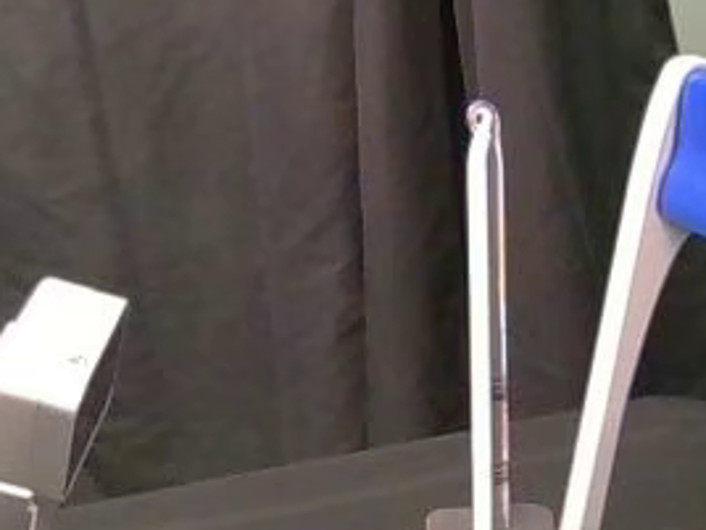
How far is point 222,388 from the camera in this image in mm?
1291

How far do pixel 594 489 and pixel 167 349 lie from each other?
0.85m

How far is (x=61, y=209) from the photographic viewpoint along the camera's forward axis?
1274 mm

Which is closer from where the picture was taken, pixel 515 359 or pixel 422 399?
pixel 515 359

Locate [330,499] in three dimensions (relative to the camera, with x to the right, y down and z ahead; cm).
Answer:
(-1.3, 15.0, 68.9)

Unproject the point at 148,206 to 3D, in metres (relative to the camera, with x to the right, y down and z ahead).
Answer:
(-0.240, -0.071, 1.250)

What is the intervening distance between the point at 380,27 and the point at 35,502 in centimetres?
78.9

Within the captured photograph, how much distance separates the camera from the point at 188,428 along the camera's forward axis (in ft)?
4.32

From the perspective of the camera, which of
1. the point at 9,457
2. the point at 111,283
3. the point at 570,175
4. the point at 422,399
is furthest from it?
the point at 111,283

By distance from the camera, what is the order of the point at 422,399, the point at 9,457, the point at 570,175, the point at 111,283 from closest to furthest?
the point at 9,457 < the point at 570,175 < the point at 422,399 < the point at 111,283

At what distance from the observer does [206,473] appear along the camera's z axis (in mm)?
1327

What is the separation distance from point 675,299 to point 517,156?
318 millimetres

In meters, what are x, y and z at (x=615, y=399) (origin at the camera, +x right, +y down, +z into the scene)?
(0.126, 0.064, 0.499)

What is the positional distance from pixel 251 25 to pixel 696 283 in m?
0.56

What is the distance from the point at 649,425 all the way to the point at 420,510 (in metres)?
0.18

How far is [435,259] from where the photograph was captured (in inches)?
42.14

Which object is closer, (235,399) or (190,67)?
(190,67)

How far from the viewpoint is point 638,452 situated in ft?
2.27

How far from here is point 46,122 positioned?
49.16 inches

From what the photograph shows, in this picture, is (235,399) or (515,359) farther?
(235,399)

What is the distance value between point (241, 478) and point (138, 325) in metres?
0.60

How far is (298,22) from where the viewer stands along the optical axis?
1118 millimetres

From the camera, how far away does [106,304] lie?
281 mm
